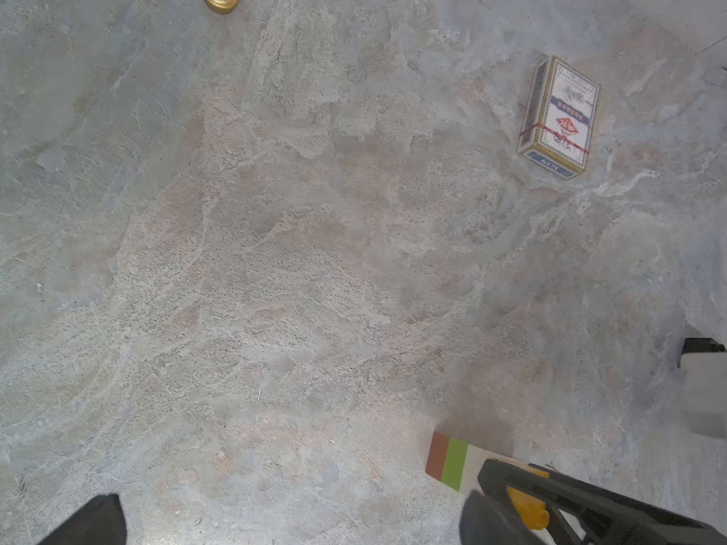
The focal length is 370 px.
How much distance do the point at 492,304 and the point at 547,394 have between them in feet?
0.290

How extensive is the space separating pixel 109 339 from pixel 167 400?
0.052 metres

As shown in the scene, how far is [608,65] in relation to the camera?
43.3cm

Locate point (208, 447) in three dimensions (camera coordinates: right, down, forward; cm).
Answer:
(-10.2, 10.9, 21.9)

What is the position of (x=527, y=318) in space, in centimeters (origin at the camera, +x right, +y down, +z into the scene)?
(13.6, 3.9, 34.6)

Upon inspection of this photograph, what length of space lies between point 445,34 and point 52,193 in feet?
1.096

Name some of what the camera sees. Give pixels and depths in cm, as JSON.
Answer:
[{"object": "printed card box", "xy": [559, 117], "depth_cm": 36.8}]

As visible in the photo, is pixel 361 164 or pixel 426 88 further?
pixel 426 88

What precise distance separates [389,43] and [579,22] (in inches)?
8.43

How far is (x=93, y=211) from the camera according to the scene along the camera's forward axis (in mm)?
211

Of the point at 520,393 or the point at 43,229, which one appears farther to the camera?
the point at 520,393

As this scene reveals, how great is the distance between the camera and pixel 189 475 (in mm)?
212

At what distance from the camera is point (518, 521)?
0.275ft

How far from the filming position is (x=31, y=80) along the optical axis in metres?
0.207

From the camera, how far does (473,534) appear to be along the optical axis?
8.9cm

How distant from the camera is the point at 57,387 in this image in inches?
7.37

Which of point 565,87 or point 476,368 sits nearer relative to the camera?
point 476,368

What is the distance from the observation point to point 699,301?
0.441m
